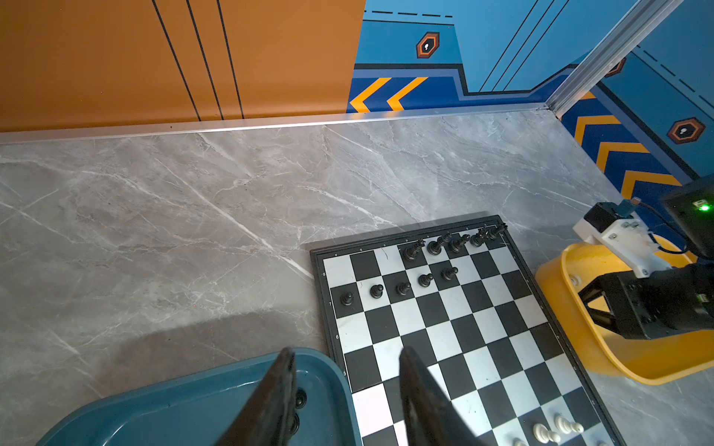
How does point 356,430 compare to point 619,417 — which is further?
point 619,417

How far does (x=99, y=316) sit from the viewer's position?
277 mm

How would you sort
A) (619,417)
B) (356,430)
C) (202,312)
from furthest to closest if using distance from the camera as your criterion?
(619,417) → (202,312) → (356,430)

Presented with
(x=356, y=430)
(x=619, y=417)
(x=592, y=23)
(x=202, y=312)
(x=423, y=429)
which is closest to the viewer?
(x=423, y=429)

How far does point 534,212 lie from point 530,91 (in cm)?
36.0

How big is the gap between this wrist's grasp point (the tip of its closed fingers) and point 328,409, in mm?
224

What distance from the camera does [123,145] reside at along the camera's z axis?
37.8 cm

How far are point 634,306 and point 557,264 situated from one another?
0.09 m

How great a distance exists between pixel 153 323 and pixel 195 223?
122 mm

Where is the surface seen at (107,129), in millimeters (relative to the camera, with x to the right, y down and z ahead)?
(-373, -129, 387)

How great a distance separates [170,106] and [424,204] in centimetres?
45.2

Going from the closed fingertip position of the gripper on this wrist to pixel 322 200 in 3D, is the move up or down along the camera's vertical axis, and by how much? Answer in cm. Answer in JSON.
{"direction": "up", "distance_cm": 7.8}

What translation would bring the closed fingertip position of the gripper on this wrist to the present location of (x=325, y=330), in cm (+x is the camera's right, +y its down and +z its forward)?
(-2.6, 7.0, 19.5)

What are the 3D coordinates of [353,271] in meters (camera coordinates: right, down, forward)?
(0.007, 0.064, 0.329)

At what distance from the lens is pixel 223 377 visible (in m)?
0.23

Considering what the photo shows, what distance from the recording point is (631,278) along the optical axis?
0.28 metres

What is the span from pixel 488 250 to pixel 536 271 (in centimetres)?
9.8

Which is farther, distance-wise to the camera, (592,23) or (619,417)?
(592,23)

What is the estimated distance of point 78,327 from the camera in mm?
269

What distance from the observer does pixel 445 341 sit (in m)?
0.31

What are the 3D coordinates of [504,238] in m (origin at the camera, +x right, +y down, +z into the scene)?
(0.247, 0.030, 0.396)

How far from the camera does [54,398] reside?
0.24m

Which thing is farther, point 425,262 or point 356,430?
point 425,262

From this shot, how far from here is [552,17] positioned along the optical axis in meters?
0.48

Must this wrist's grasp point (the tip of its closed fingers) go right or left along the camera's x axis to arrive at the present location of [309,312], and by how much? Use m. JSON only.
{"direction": "left", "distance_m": 0.049}

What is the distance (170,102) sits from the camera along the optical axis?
0.41 meters

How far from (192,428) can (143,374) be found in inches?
2.92
